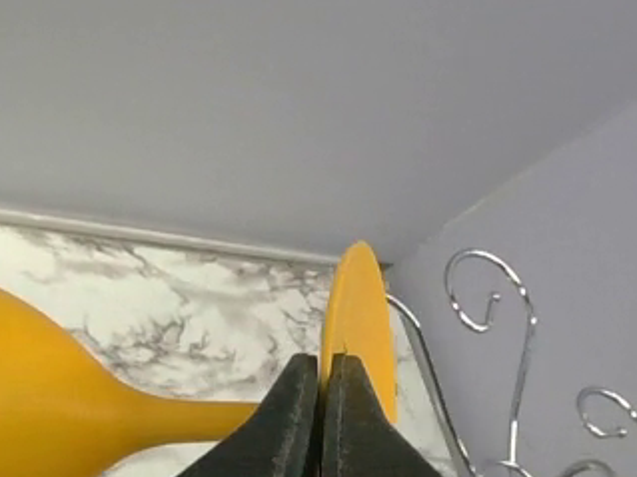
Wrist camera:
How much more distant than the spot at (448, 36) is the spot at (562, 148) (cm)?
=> 22.1 centimetres, approximately.
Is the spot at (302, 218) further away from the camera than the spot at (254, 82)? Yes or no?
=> yes
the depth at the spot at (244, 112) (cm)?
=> The camera is 62.4 centimetres from the spot at (244, 112).
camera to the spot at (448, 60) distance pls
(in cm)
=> It's about 63.6 centimetres away.
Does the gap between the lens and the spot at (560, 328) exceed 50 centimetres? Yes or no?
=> yes
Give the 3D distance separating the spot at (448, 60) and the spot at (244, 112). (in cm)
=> It comes to 17.0 centimetres.
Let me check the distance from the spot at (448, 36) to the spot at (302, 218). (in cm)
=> About 26.8 centimetres apart.
